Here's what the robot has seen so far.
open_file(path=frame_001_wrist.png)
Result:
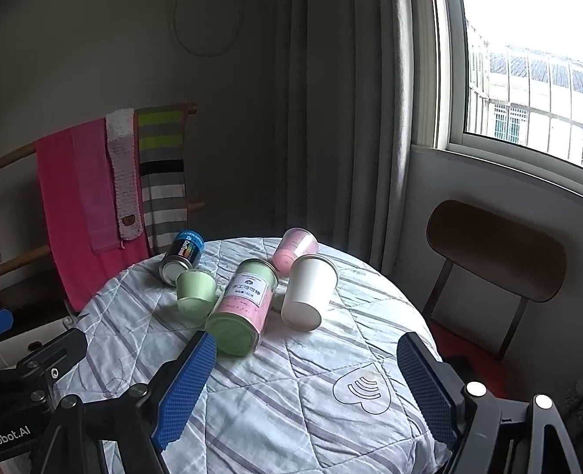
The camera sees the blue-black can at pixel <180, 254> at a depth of 41.9 cm.
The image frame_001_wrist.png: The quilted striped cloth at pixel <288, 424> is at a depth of 20.5 cm.
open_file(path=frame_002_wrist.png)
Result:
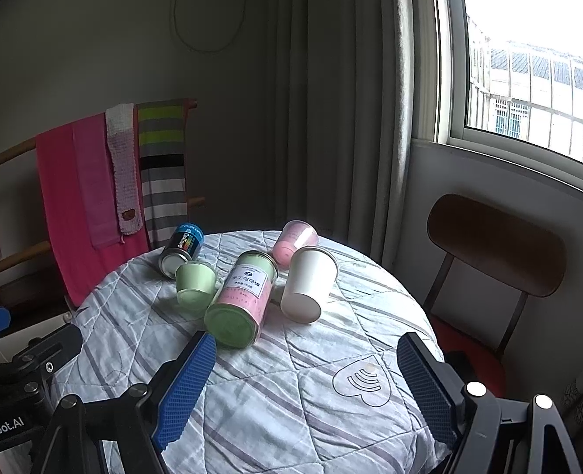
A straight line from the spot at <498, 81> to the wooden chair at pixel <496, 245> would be 59.9 cm long.
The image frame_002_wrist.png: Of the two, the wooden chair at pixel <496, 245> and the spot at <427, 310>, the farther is the spot at <427, 310>.
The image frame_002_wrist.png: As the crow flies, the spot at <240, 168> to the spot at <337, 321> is 134.4 cm.
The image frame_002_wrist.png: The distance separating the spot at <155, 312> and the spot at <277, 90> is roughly 119.2 cm.
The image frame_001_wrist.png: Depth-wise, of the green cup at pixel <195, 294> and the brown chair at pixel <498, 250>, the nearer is the green cup.
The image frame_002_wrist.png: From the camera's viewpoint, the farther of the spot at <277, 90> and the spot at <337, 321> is the spot at <277, 90>.
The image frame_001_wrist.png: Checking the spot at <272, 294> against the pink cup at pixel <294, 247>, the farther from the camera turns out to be the pink cup at pixel <294, 247>.
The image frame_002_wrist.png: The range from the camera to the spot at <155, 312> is 34.6 cm.
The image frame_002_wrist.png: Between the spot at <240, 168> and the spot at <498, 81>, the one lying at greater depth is the spot at <240, 168>.
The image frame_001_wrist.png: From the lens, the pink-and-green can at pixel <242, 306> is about 28.5 cm away.
